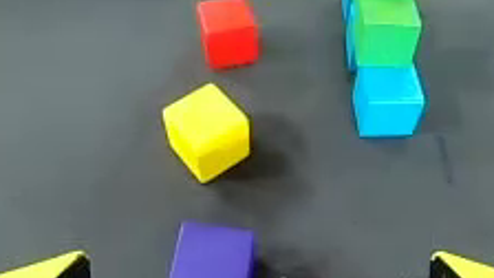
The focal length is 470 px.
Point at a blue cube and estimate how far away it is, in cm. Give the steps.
Location: (387, 95)
Opposite edges: (389, 67), (389, 135)
Apparent size = 135 - 67 = 68 px
True size ~ 3.6 cm
Distance from the camera = focal length * true size / apparent size = 470 * 3.6 / 68 = 24.9 cm
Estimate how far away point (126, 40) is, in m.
0.30
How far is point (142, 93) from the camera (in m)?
0.27
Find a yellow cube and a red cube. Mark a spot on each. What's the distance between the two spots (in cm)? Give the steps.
Yellow cube: at (206, 129), depth ~ 21.4 cm
Red cube: at (226, 18), depth ~ 27.0 cm
Gap in the image plane ~ 6.1 cm
Depth gap = 27.0 - 21.4 = 5.6 cm
Total distance = sqrt(gap in the image plane**2 + depth gap**2) = sqrt(6.1**2 + 5.6**2) = 8.3 cm
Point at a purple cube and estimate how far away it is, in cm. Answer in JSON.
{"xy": [210, 272], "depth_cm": 16.7}
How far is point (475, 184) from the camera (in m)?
0.23
